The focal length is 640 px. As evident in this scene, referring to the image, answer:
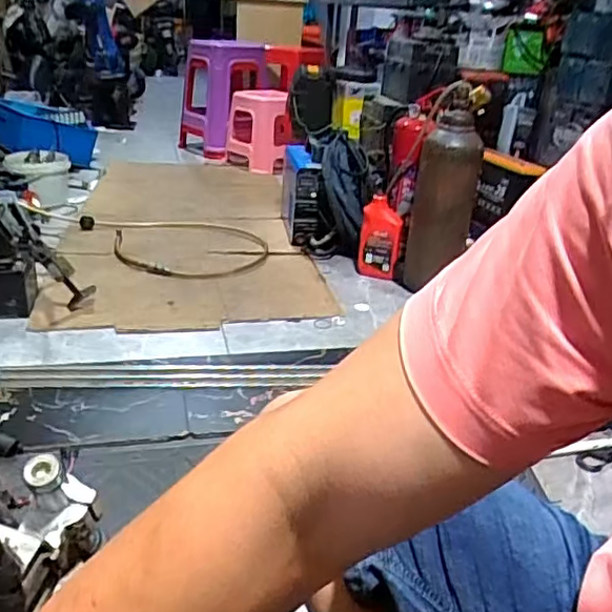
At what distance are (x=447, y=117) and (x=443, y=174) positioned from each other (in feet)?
0.523

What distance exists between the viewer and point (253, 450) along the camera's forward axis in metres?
0.302

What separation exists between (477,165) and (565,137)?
279 mm

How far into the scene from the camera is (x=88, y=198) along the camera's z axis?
7.434 ft

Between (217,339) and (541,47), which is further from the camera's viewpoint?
(541,47)

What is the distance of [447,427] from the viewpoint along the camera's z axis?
0.268 meters

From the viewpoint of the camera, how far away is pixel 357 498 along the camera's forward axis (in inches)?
11.18

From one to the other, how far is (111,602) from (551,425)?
0.209m

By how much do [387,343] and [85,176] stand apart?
96.52 inches

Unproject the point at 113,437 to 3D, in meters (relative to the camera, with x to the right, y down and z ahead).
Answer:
(-0.323, 0.221, 1.067)

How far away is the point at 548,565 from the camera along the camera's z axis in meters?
0.517

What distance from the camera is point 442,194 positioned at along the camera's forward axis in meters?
1.603

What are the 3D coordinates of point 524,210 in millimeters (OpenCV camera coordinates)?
(96, -42, 282)

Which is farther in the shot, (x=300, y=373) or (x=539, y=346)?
(x=300, y=373)

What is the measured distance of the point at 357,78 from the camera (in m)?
2.646

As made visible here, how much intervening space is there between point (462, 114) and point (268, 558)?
58.47 inches

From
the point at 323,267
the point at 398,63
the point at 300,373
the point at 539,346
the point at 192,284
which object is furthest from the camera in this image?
the point at 398,63

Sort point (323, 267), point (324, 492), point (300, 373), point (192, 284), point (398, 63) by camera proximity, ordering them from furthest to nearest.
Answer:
point (398, 63), point (323, 267), point (192, 284), point (300, 373), point (324, 492)

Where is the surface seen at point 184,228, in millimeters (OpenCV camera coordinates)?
(-387, -247, 2035)

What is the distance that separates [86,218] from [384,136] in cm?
102.5

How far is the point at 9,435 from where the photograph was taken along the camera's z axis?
1031 millimetres

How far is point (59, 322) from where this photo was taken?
4.655 ft
